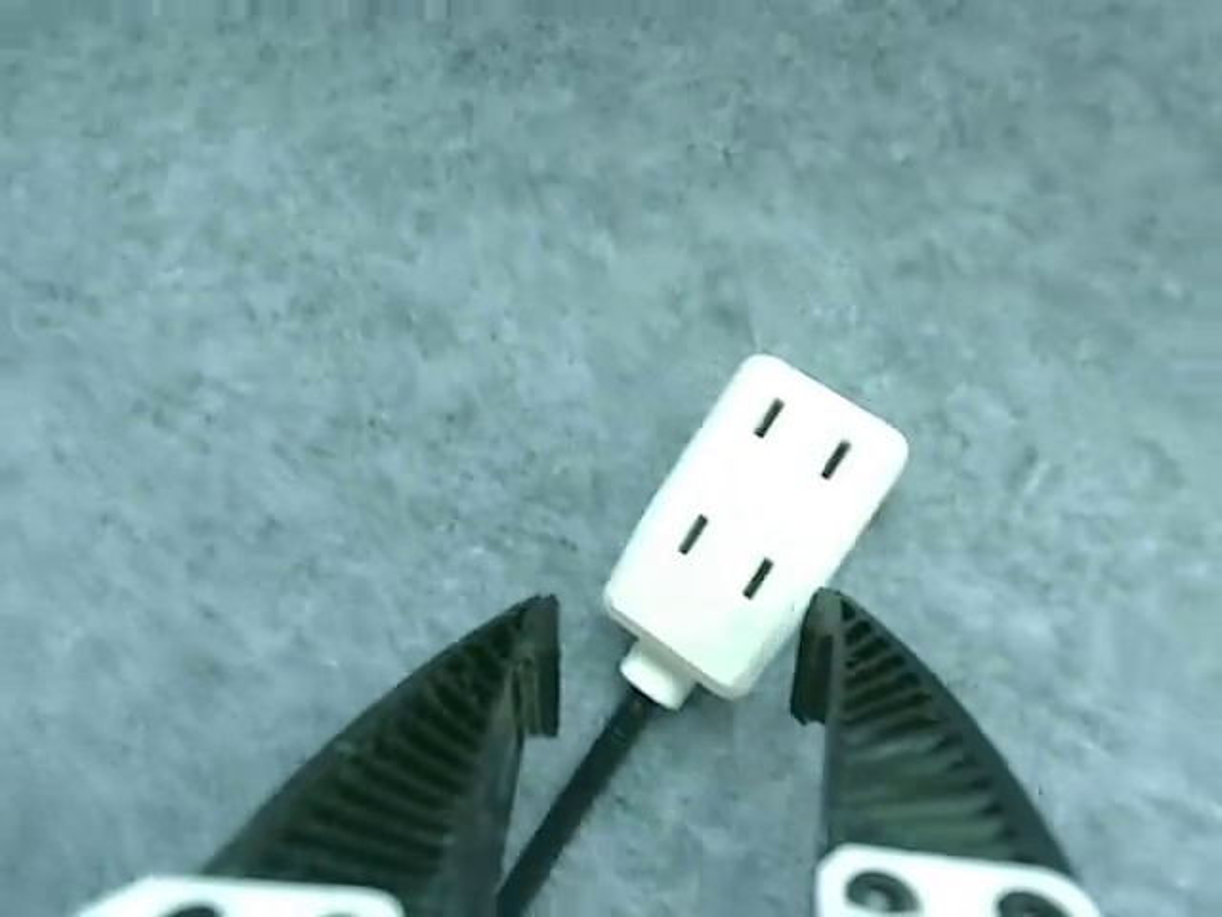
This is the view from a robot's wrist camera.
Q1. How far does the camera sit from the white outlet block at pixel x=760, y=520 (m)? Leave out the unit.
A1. 0.131

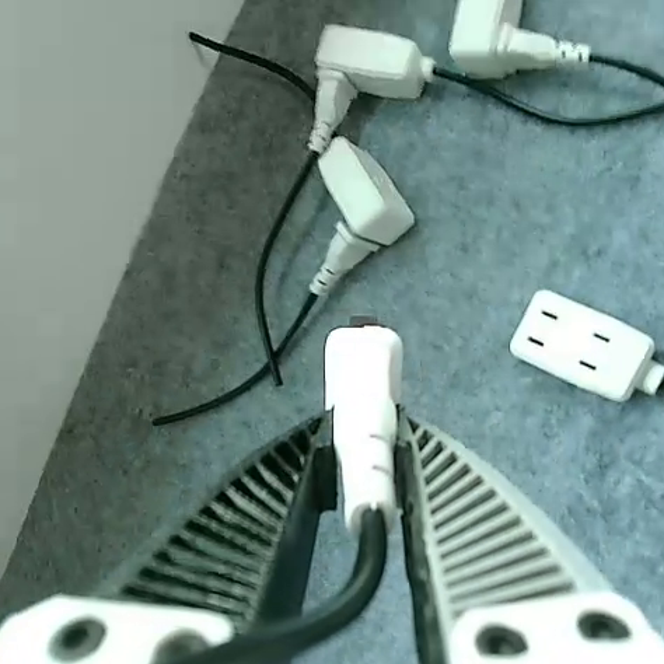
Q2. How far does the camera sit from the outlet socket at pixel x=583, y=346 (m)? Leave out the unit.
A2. 0.245

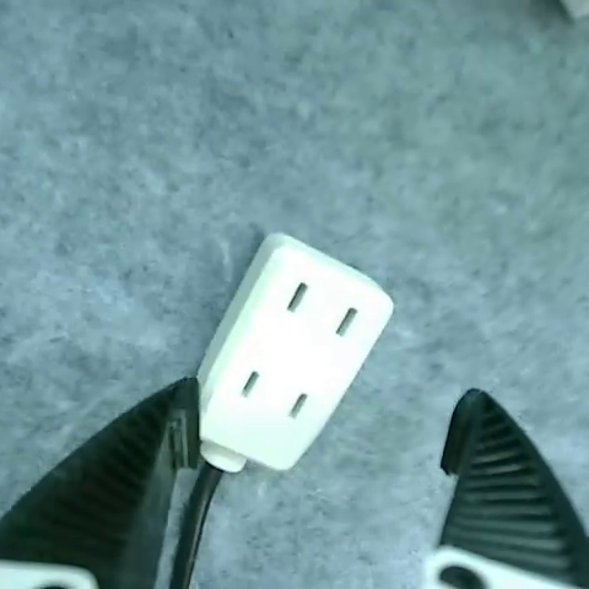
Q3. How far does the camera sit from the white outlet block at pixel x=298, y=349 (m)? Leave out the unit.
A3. 0.119

